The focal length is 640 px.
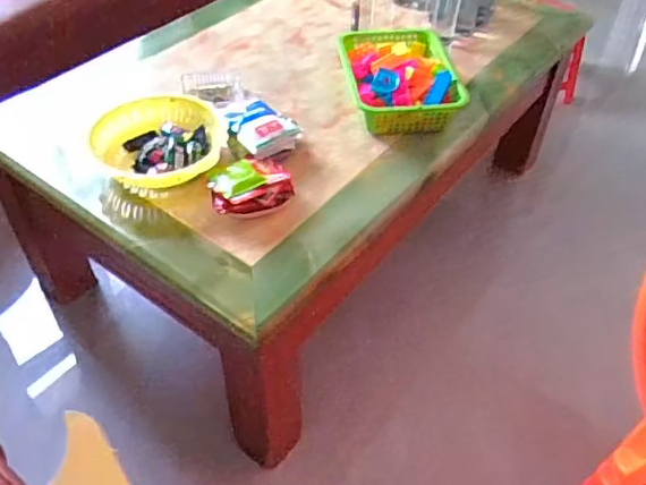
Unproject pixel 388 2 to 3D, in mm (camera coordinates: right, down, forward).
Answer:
(164, -602, 1618)

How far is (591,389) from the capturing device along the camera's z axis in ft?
4.292

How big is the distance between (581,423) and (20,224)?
1.290 metres

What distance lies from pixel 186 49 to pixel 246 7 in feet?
0.739

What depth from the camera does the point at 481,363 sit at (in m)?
1.443

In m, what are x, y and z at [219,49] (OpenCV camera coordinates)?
(-0.233, -0.435, 1.450)

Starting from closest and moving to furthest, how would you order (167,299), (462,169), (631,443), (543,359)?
(631,443), (167,299), (462,169), (543,359)

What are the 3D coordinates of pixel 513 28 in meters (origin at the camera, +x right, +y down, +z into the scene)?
(0.441, -0.493, 1.488)

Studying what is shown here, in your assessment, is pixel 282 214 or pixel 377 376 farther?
pixel 377 376

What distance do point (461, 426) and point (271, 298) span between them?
66.6 centimetres

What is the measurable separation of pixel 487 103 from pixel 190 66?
24.88 inches

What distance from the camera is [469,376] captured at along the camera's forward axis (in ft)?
4.729

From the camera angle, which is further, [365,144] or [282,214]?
[365,144]

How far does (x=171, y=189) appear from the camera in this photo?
1120mm

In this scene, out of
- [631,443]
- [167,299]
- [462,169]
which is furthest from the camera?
[462,169]

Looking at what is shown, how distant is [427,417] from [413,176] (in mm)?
612

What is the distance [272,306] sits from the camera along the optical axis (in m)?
0.977

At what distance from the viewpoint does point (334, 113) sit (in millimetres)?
1303

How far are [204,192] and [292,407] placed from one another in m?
0.417

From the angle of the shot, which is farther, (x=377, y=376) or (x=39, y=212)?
(x=39, y=212)

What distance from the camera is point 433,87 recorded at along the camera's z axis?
123.9 cm

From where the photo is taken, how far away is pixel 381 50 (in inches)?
52.85

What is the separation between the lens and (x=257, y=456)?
1256mm
